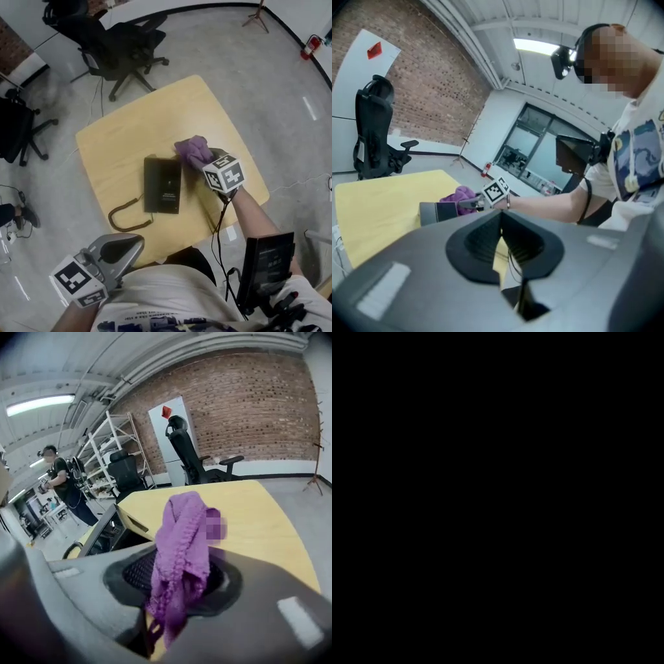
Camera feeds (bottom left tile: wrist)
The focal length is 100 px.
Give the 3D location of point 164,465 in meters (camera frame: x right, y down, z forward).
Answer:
(-0.043, -0.769, 2.226)

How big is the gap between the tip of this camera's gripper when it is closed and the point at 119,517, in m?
0.08

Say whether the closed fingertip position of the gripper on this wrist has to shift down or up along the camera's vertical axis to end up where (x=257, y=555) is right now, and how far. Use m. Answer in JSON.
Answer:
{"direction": "down", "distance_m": 0.038}

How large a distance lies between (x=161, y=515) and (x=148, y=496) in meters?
0.17

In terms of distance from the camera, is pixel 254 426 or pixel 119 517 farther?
pixel 254 426

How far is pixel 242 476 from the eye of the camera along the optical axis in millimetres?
1538

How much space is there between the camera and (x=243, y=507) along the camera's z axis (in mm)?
192

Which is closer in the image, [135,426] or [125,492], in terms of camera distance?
[125,492]

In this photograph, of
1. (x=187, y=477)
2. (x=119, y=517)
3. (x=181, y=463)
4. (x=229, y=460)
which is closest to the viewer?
(x=119, y=517)

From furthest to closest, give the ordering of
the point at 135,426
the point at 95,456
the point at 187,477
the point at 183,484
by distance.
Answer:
the point at 95,456 → the point at 135,426 → the point at 183,484 → the point at 187,477

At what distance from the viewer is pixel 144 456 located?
2200 millimetres

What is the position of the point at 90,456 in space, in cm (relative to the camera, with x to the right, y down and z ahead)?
(-309.6, -165.9, 333.6)

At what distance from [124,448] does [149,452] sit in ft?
2.62

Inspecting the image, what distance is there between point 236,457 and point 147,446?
6.539 feet

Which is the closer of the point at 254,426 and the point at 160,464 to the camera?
the point at 254,426

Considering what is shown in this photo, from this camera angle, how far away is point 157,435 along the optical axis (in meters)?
1.28

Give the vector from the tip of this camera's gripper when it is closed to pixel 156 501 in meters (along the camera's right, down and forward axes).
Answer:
(-0.037, -0.040, 0.262)

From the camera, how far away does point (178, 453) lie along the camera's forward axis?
1029 millimetres

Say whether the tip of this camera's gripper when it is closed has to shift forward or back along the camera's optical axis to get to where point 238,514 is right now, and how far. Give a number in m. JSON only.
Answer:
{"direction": "forward", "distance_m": 0.075}

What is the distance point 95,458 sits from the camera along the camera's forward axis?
289.1 cm

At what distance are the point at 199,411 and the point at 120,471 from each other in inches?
68.41

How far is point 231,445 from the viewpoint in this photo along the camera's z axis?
1.36 meters

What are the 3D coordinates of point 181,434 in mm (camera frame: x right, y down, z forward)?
(99, -441, 596)

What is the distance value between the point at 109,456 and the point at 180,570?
1930 millimetres

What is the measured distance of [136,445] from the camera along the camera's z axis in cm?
218.8

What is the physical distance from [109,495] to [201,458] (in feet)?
9.78
